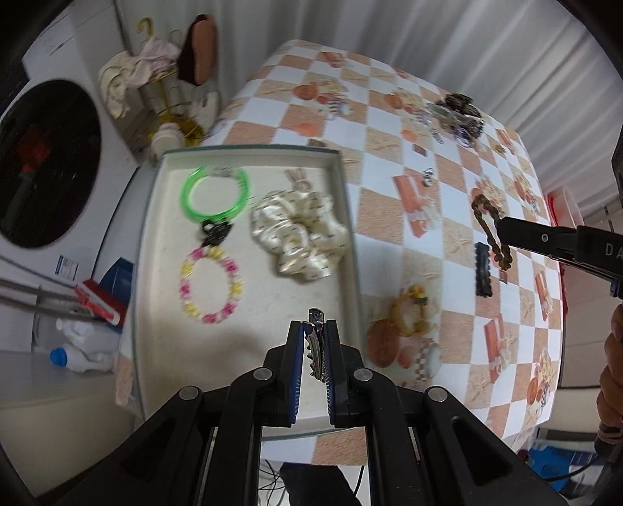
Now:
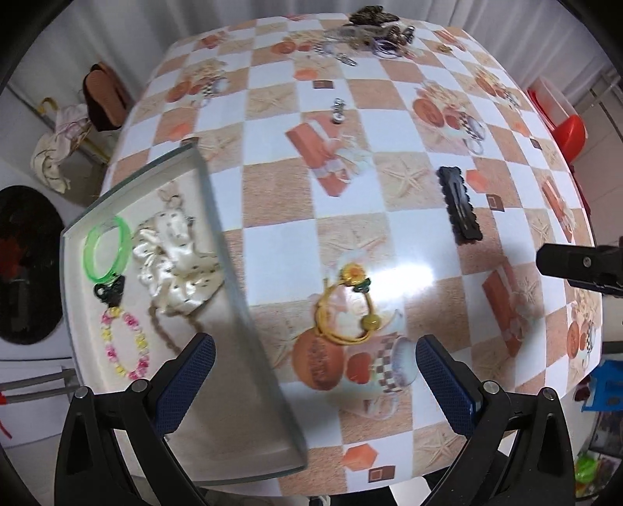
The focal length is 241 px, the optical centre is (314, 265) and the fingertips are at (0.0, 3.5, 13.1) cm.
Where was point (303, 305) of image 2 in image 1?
[383, 301]
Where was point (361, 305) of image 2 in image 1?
[417, 313]
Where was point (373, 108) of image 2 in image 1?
[448, 184]
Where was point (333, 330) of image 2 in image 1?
[399, 324]
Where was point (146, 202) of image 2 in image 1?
[271, 173]
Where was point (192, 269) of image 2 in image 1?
[335, 247]
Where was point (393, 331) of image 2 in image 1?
[430, 337]
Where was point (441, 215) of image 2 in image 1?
[471, 273]
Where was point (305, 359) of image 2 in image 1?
[375, 340]
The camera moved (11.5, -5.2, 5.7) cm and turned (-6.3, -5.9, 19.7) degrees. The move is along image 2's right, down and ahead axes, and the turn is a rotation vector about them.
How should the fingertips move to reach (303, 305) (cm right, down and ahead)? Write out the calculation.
Match in image 1: (383, 301)
Lens distortion: small
Corrected for the turn = (383, 301) rotated by (6.3, 5.9, -19.7) degrees = (414, 245)
Disparity in x = 414 - 303 = 111 px
Pixels from centre = 414 - 314 = 100 px
Depth = (focal length × move right - pixels from centre × move ahead) / disparity = (241 × 11.5 - 100 × 5.7) / 111 = (2771.5 - 570) / 111 = 2201.5 / 111 = 19.8 cm
Right of the camera = (x - centre x) × depth / focal length = (303 - 314) × 19.8 / 241 = -0.9 cm
Down from the camera = (y - centre y) × depth / focal length = (305 - 265) × 19.8 / 241 = 3.3 cm
From the fingertips = (right, down, depth) - fingertips = (-0.9, 3.3, 19.8) - (0.0, 3.5, 13.1) = (-0.9, -0.2, 6.7) cm
Is that point where the fingertips would close? no
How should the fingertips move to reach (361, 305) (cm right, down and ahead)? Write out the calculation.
Match in image 1: (417, 313)
Lens distortion: too large to triangulate
Depth by eye ≈ 18.9 cm
Right of the camera = (x - centre x) × depth / focal length = (361 - 314) × 18.9 / 241 = 3.7 cm
Down from the camera = (y - centre y) × depth / focal length = (305 - 265) × 18.9 / 241 = 3.1 cm
From the fingertips = (right, down, depth) - fingertips = (3.7, 3.1, 18.9) - (0.0, 3.5, 13.1) = (3.7, -0.4, 5.8) cm
Is that point where the fingertips would close? no
